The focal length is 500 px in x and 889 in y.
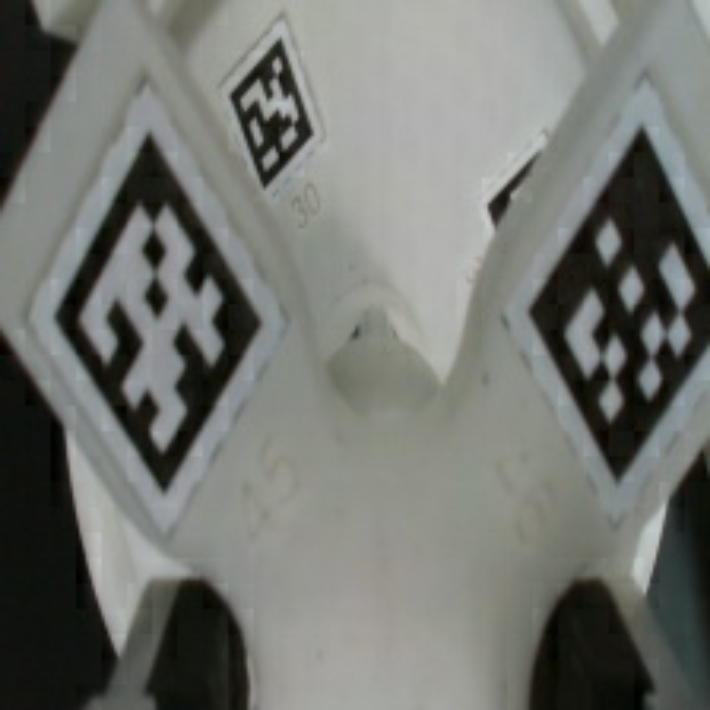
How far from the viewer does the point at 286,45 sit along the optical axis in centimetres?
16.6

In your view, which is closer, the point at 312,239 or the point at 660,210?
the point at 660,210

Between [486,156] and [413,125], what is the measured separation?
26mm

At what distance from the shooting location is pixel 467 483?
6.9 cm

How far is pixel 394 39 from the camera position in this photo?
0.166 m

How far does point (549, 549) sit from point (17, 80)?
0.620 ft

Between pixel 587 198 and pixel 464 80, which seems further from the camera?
pixel 464 80

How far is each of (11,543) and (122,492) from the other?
6.50 inches

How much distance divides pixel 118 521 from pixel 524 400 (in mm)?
158

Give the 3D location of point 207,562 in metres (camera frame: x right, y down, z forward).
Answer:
(-0.021, 0.017, 0.070)

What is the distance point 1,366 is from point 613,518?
7.97 inches

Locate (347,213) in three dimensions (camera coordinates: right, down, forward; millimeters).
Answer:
(-4, -26, 174)

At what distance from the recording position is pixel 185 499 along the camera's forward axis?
0.067 meters

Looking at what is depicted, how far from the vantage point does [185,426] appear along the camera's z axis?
65mm

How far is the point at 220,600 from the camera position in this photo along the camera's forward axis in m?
0.074

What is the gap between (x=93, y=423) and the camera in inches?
2.53

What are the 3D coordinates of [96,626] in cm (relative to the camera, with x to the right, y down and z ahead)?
(-10.3, 6.1, 19.6)

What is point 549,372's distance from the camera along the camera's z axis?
2.54 inches

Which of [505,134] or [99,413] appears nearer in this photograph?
[99,413]

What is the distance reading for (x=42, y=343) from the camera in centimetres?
6.2

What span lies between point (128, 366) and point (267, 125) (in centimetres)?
11.5
